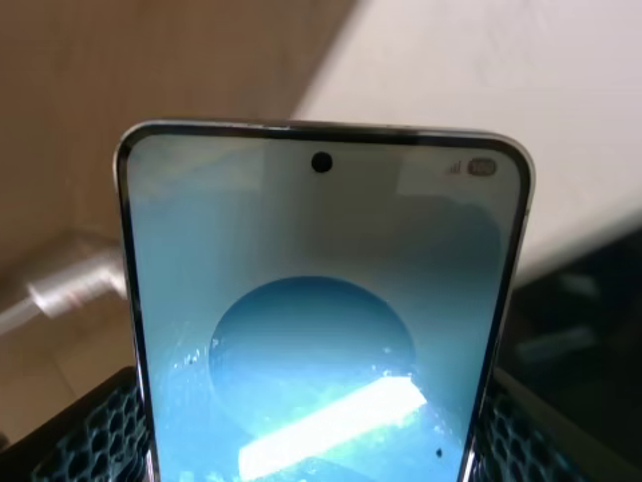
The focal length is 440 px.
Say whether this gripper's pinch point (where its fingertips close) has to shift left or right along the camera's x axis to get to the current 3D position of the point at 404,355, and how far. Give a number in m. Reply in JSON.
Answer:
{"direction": "right", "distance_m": 0.021}

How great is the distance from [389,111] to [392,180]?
0.51 meters

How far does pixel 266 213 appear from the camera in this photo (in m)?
0.08

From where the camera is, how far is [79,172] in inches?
18.05

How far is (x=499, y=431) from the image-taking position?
0.08m

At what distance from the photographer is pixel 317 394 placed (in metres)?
0.09

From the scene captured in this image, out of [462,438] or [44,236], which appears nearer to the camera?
[462,438]

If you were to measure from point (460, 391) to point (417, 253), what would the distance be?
0.03 m

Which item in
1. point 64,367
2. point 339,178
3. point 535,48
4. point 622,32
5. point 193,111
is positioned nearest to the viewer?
point 339,178

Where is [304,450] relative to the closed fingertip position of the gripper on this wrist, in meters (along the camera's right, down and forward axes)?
(0.001, 0.012, 0.000)

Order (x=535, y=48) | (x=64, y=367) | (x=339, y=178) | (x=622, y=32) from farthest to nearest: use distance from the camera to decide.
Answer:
(x=64, y=367) > (x=535, y=48) > (x=622, y=32) > (x=339, y=178)

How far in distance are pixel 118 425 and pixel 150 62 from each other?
38.3 centimetres

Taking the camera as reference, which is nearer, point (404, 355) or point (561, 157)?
point (404, 355)

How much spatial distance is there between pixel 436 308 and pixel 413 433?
30 millimetres

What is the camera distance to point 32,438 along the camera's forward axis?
0.06 metres

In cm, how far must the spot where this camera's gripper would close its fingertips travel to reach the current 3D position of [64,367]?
106.3

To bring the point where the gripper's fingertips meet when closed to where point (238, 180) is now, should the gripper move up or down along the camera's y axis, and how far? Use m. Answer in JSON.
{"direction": "up", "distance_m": 0.045}

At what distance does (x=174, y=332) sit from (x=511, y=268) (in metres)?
0.07

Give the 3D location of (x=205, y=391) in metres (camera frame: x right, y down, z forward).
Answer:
(-0.024, 0.031, 0.090)

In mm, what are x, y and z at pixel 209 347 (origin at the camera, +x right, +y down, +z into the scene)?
(-23, 21, 87)

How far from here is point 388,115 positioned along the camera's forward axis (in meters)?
0.56

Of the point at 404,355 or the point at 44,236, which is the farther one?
the point at 44,236

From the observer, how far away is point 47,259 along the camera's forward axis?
0.57 m

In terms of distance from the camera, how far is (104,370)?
0.99 m

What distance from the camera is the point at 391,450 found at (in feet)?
0.31

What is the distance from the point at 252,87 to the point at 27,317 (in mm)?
537

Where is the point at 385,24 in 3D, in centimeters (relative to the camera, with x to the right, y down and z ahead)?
(7.5, -25.2, 50.9)
